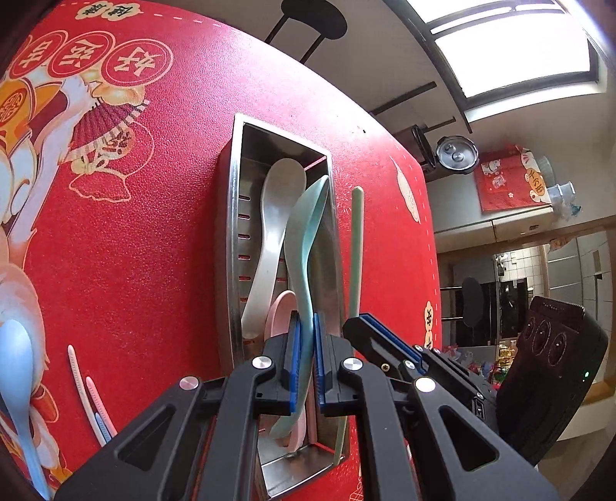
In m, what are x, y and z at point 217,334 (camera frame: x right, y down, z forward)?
(-0.061, 0.054, 0.150)

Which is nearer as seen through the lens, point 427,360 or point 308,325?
point 308,325

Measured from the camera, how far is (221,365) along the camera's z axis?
145 millimetres

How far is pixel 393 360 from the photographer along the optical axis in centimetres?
12.0

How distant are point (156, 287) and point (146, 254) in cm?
2.2

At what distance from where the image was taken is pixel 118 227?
11.5cm

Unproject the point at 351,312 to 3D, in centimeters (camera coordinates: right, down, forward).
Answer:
(3.0, 3.7, 15.1)

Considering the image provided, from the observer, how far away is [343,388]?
0.07m

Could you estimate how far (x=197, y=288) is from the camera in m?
0.15

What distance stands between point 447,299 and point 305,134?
3.40 metres

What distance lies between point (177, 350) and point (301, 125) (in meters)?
0.25

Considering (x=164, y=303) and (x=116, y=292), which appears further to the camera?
(x=164, y=303)

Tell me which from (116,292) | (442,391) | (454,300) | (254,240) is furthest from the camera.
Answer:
(454,300)

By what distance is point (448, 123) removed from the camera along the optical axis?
1135 millimetres

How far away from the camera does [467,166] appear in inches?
40.92

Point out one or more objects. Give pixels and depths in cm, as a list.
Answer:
- white spoon (273, 215): 18.0 cm
- green spoon (303, 239): 11.4 cm
- steel tray (230, 215): 12.9 cm

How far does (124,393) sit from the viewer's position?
9.7cm

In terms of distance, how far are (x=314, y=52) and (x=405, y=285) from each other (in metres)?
1.05
